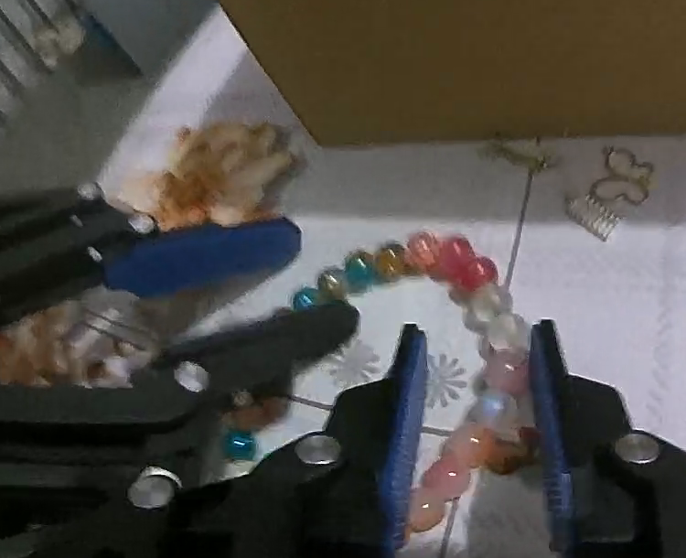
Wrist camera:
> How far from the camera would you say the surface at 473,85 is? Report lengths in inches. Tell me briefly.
The z-distance from the camera to the surface at 473,85 is 5.4 in.
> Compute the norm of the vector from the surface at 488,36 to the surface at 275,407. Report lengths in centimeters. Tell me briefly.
The surface at 275,407 lies at a distance from the surface at 488,36 of about 11.2 cm.
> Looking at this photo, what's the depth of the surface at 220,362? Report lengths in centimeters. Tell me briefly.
The camera is separated from the surface at 220,362 by 12.9 cm.
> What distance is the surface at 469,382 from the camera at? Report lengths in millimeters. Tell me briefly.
The depth of the surface at 469,382 is 131 mm.
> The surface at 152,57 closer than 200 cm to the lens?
yep
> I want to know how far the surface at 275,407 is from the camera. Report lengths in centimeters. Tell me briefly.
From where the picture was taken, the surface at 275,407 is about 15.6 cm away.
